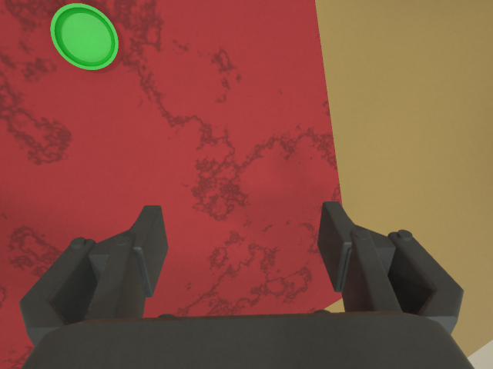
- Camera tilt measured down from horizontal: 57°
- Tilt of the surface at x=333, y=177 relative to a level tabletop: 0°
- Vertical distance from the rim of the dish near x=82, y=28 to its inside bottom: 0.010 m
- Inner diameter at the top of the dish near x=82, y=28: 0.048 m
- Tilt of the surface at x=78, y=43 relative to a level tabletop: 0°
